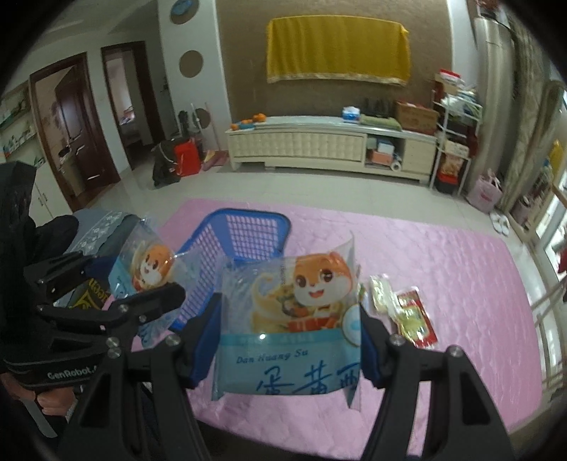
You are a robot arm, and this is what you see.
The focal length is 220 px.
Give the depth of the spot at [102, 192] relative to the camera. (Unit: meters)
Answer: 2.085
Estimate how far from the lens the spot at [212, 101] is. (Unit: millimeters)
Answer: 1700
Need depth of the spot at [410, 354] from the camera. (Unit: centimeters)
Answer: 6.3
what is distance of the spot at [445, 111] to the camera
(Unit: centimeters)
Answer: 102.7
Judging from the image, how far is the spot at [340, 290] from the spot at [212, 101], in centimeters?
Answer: 222.7
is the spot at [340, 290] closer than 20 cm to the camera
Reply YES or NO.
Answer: YES
